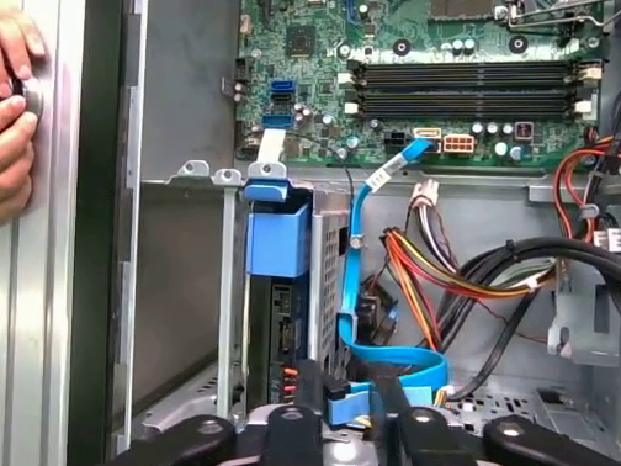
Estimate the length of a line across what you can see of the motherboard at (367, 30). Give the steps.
True size: about 24.2 cm
Opposite edges: (239, 30), (604, 30)
Size in pixels = 604 - 239 = 365 px
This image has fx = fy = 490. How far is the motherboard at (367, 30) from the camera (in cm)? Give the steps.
Distance from the camera = focal length * true size / size in pixels = 490 * 24.2 / 365 = 32.5 cm
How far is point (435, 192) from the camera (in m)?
0.325
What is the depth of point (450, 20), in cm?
32.3
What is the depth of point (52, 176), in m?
0.423
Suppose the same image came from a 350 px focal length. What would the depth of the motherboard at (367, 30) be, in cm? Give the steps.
Distance from the camera = focal length * true size / size in pixels = 350 * 24.2 / 365 = 23.2 cm
